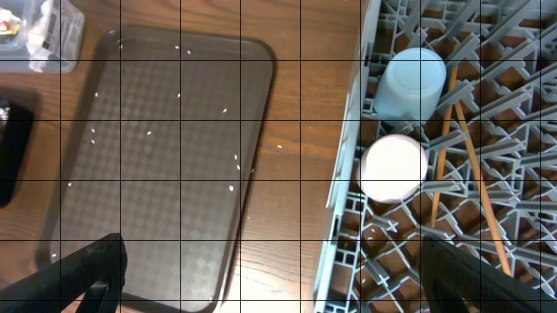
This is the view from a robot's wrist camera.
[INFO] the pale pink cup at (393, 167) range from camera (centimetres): 27.4
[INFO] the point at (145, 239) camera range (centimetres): 40.8
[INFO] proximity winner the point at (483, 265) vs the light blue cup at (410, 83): point at (483, 265)
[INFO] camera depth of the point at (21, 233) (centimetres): 44.2
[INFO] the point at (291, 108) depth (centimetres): 40.8
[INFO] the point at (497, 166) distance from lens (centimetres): 34.8
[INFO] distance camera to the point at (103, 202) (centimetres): 42.6
